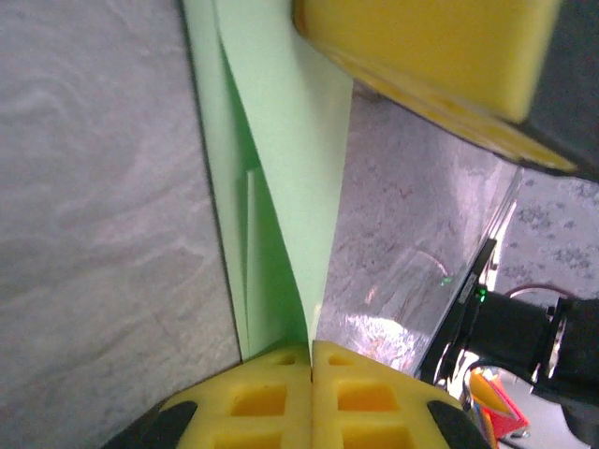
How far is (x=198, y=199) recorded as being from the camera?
2.37 inches

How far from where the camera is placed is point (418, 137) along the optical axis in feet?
0.452

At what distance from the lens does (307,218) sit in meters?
0.084

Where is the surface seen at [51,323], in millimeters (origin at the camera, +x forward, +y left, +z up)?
(46, 32, -12)

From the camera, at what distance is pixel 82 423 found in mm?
53

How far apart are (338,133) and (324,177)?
0.011 metres

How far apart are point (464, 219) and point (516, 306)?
4.72 inches

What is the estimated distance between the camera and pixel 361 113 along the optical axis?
97 mm

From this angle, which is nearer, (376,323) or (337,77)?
(337,77)

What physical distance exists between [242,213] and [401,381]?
0.043 meters

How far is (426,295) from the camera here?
0.715ft

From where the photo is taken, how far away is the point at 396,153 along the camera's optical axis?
0.408 feet

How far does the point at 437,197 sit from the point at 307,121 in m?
0.126

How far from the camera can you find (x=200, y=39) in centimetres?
5.1

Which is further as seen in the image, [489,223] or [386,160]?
[489,223]

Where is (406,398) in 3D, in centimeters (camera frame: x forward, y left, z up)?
(6.4, -1.8, -3.0)

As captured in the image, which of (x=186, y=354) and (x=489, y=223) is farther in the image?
(x=489, y=223)

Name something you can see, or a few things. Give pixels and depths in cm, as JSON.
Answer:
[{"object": "paper", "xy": [290, 140], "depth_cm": 7.1}]
